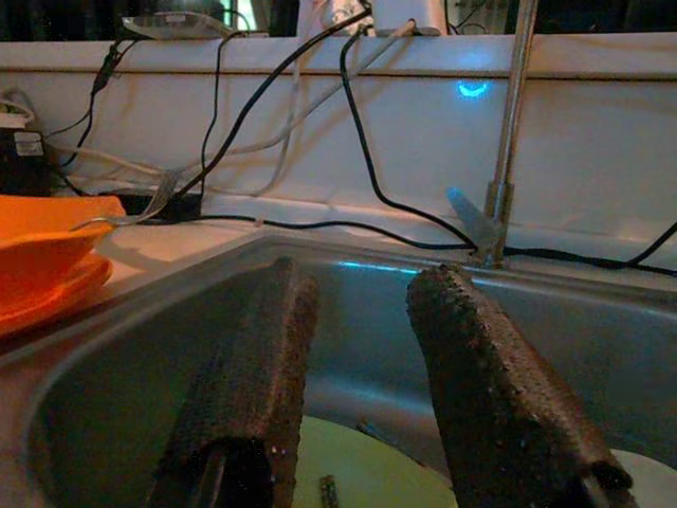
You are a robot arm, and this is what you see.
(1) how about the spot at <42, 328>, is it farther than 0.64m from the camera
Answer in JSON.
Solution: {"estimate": false}
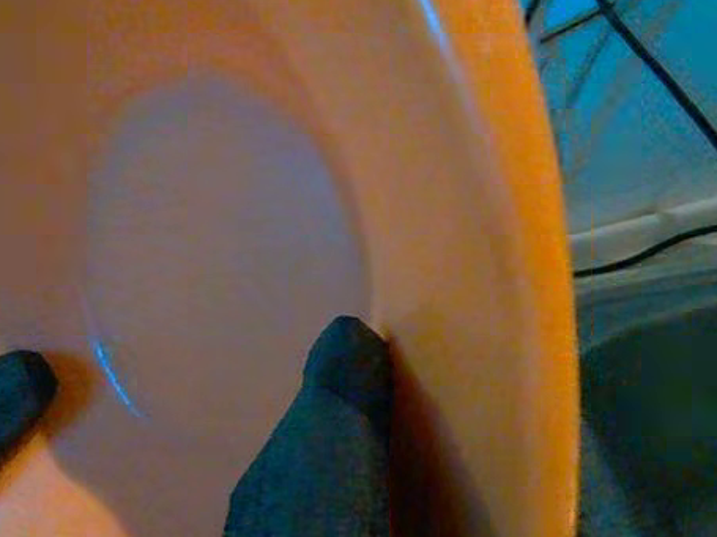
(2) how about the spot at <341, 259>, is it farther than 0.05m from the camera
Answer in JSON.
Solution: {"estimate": true}
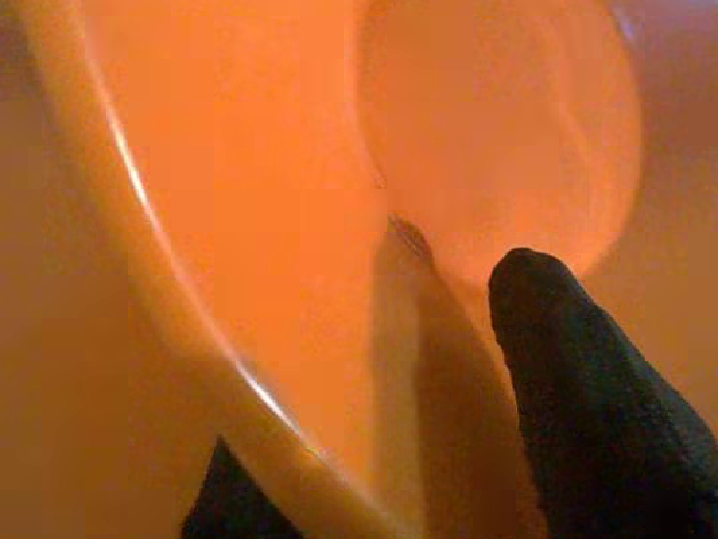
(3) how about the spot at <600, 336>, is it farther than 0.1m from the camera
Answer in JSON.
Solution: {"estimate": false}
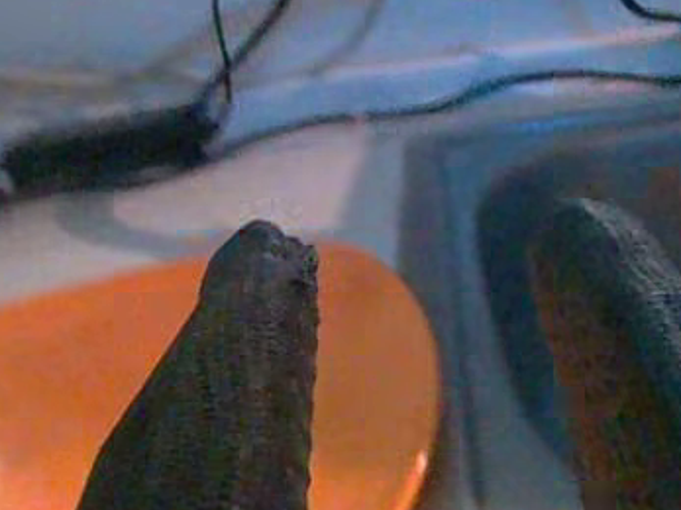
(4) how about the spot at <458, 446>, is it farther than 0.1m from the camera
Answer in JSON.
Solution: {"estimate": true}
